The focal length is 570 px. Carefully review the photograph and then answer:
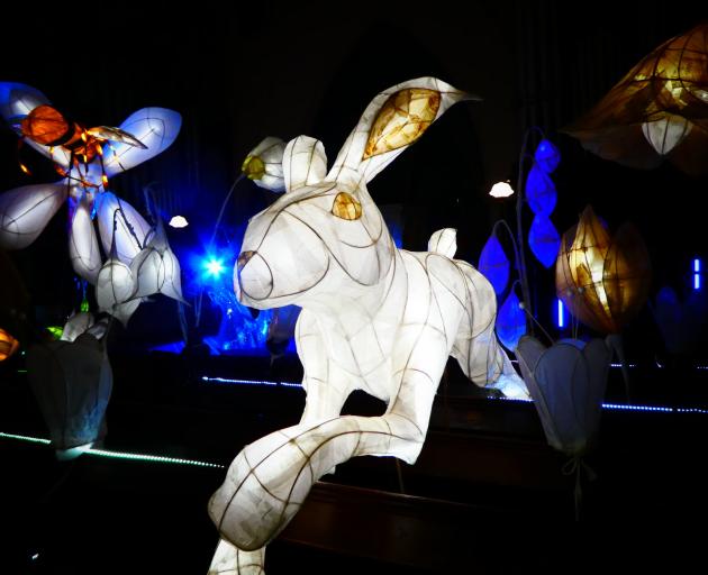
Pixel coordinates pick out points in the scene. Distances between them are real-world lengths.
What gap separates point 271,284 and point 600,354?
2.88ft

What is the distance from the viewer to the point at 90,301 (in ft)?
10.6

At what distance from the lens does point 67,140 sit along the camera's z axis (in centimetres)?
206

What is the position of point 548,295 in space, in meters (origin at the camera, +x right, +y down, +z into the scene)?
(1.17, 0.05, 3.43)

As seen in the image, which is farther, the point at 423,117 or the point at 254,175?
the point at 254,175

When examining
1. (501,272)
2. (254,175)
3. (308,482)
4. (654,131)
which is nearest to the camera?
(308,482)

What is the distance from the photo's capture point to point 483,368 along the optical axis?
1580mm

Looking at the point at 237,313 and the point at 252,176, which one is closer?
the point at 252,176

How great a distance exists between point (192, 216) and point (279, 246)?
381cm

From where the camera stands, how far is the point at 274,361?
265 cm

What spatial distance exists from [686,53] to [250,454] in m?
1.45

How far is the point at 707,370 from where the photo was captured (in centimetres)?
236

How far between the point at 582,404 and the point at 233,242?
260cm

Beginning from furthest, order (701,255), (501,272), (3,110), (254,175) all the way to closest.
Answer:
1. (701,255)
2. (501,272)
3. (3,110)
4. (254,175)

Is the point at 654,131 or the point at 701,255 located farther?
the point at 701,255

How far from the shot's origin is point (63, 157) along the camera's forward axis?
222cm

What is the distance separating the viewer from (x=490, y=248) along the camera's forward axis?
8.21 ft

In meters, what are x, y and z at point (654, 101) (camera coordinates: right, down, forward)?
(0.78, -0.48, 1.48)

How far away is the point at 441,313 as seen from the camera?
3.70 ft

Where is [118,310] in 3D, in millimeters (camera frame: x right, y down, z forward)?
(-870, 85, 2105)

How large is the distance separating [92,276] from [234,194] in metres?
3.19

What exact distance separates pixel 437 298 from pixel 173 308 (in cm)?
393

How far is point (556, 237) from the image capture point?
8.96 ft
